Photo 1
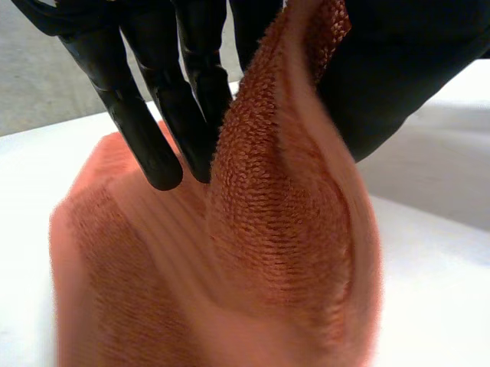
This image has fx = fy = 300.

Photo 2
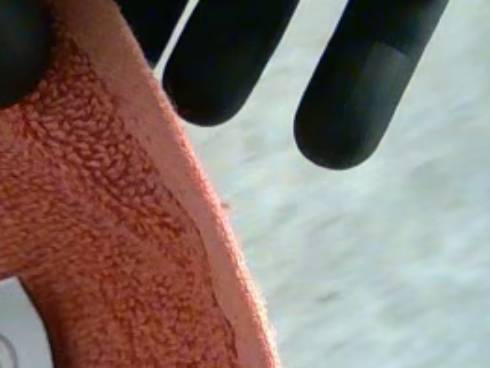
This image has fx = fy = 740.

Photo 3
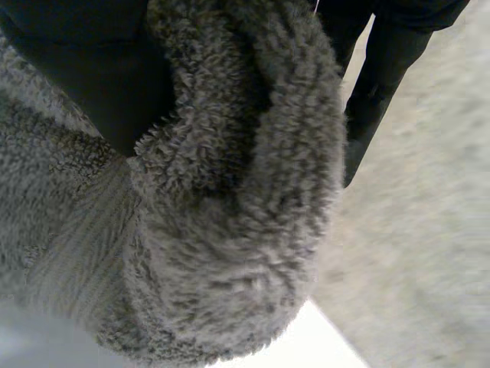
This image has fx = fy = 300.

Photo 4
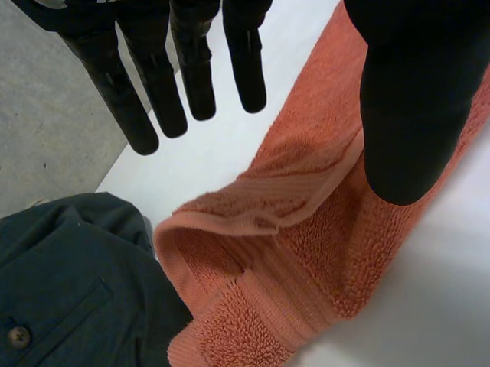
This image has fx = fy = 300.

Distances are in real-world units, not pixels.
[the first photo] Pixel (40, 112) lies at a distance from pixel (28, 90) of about 4.0 cm.
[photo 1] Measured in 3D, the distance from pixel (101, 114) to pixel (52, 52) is 12.6 cm.
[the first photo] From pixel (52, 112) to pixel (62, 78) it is 6.4 cm.
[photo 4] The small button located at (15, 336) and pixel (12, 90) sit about 47.4 cm from each other.
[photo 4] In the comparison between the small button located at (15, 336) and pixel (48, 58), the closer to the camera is the small button located at (15, 336).
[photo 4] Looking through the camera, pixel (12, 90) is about 51.2 cm away.
